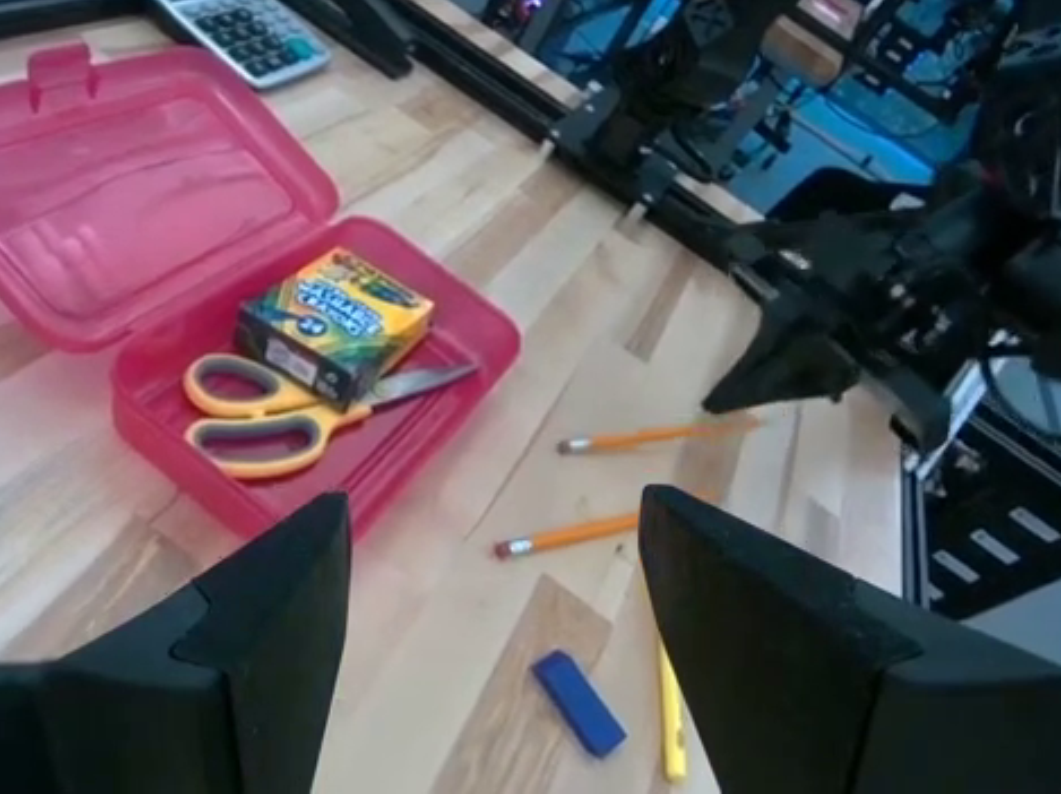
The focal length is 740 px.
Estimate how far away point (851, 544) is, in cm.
52.2
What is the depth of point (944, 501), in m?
0.727
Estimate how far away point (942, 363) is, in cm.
40.1
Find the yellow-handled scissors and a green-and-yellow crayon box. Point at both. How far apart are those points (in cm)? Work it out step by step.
Yellow-handled scissors: at (281, 412), depth ≈ 38.1 cm
Green-and-yellow crayon box: at (338, 322), depth ≈ 39.3 cm
Gap in the image plane ≈ 5.6 cm
Depth gap = 39.3 - 38.1 = 1.2 cm
Total distance = sqrt(gap in the image plane^2 + depth gap^2) = sqrt(5.6^2 + 1.2^2) = 5.7 cm
